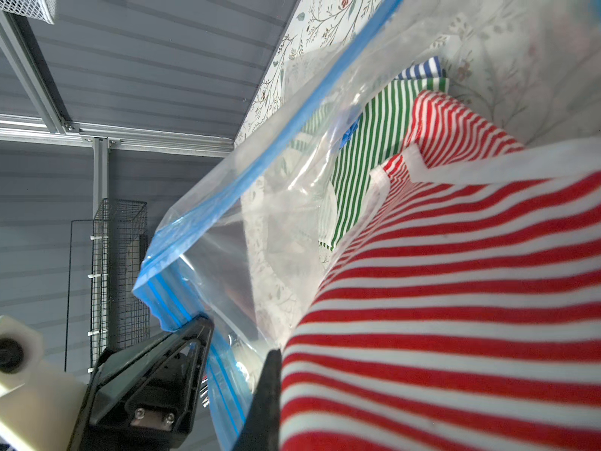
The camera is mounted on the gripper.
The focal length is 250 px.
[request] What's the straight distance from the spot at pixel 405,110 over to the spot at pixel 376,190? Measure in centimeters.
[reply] 8.4 centimeters
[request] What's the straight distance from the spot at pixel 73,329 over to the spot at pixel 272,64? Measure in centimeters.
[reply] 71.3 centimeters
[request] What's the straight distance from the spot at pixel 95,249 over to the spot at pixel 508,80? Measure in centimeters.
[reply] 79.7 centimeters
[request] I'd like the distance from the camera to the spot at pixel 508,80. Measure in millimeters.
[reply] 198 millimeters
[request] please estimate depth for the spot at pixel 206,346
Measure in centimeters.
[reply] 17.9 centimeters
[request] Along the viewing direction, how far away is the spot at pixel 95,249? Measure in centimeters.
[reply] 60.5 centimeters
